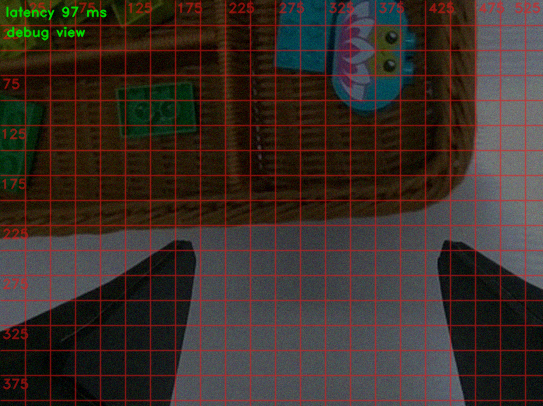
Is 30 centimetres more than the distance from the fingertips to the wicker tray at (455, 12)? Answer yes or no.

yes

